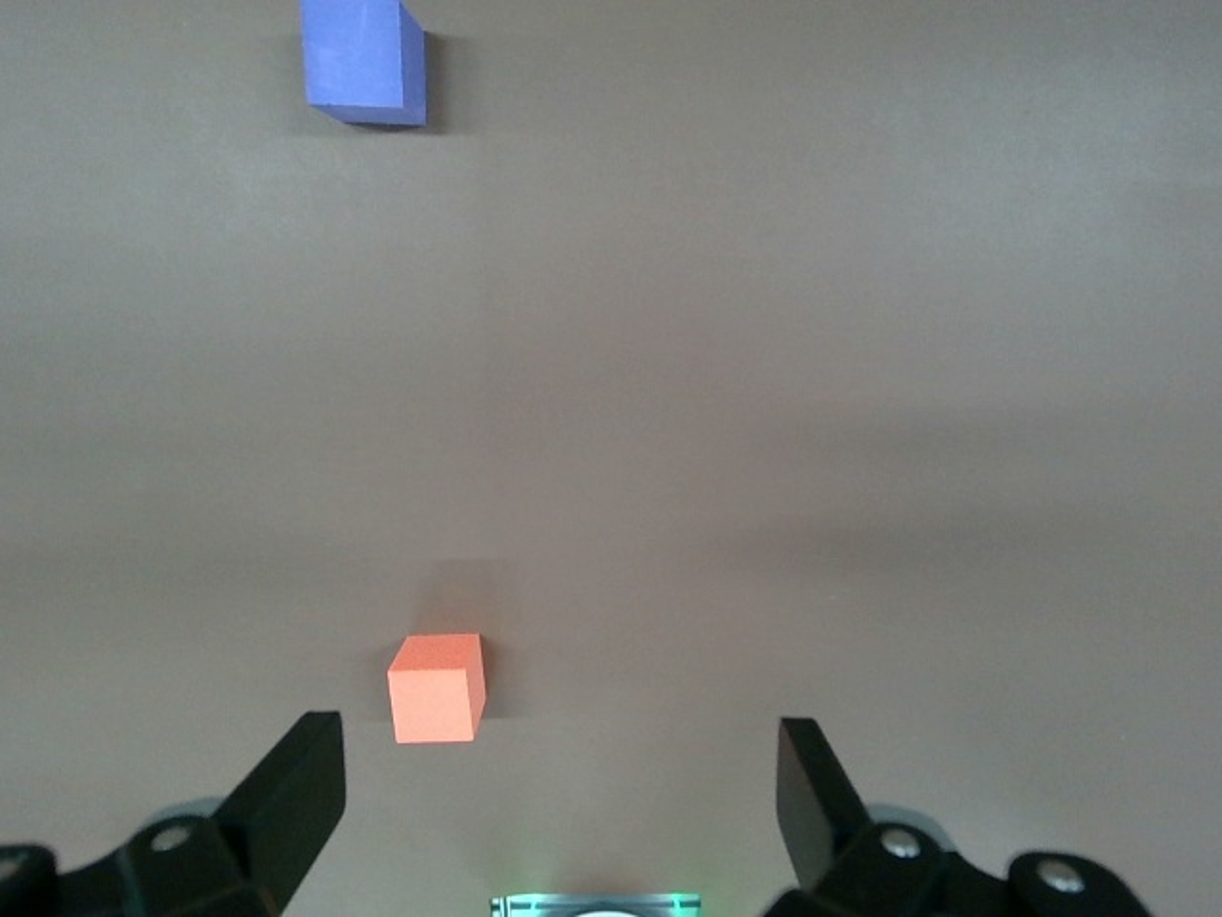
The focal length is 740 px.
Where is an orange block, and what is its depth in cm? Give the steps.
Pixel: (434, 677)
Endpoints: (434, 634), (440, 741)
Span in pixels = sqrt((440 - 434)**2 + (741 - 634)**2) = 107 px
Physical span ~ 8.3 cm
Depth = focal length * physical span / span in pixels = 740 * 8.3 / 107 = 57.4 cm
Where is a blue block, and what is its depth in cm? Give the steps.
Pixel: (363, 46)
Endpoints: (304, 63), (424, 63)
Span in pixels = 424 - 304 = 120 px
Physical span ~ 7.5 cm
Depth = focal length * physical span / span in pixels = 740 * 7.5 / 120 = 46.2 cm
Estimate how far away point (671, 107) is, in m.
0.510
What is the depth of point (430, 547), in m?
0.593
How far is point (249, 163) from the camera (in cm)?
51.5
